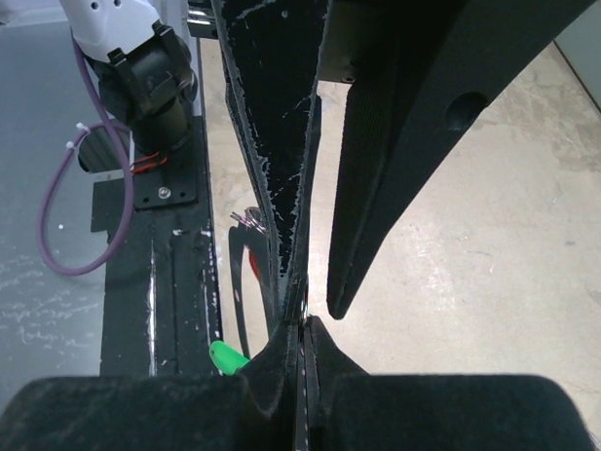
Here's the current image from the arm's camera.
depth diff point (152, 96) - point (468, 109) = 0.32 m.
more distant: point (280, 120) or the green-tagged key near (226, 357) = The green-tagged key near (226, 357).
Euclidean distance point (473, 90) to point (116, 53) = 0.37 m.
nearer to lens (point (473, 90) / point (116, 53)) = Point (473, 90).
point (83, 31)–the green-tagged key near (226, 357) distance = 0.29 m.
